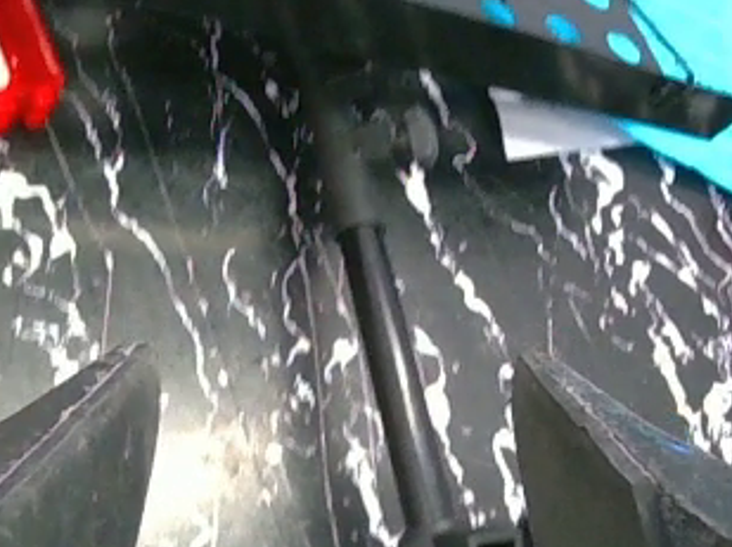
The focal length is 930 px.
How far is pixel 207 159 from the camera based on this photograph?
408mm

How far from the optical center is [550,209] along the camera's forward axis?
492 mm

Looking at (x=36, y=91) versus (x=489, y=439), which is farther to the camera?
(x=489, y=439)

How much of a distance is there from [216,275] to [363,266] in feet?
0.218

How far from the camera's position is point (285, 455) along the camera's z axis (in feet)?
1.218

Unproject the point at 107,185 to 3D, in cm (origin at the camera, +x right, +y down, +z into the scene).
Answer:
(-10.7, -3.6, 38.2)

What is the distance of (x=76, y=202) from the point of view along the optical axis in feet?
1.224

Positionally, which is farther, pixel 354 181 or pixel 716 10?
pixel 716 10

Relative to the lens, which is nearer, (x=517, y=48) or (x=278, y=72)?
(x=517, y=48)

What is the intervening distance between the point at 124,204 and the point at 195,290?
46 mm

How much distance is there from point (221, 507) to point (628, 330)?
0.239 meters

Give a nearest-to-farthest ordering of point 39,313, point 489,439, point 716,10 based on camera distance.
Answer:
point 39,313, point 489,439, point 716,10

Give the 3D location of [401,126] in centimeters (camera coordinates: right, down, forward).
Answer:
(1.6, -6.6, 41.8)

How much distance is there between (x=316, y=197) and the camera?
0.426 m

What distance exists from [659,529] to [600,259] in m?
0.423

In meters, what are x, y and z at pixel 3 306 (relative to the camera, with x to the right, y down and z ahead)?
(-0.136, 0.012, 0.343)

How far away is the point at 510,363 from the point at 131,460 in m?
0.324

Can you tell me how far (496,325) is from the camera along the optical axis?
0.445 m

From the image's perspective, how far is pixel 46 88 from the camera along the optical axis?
0.364 meters

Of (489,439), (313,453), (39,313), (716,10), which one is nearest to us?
(39,313)

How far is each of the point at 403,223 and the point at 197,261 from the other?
10.6 cm

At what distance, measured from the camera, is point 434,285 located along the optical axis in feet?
1.436

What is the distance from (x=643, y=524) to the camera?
0.286ft
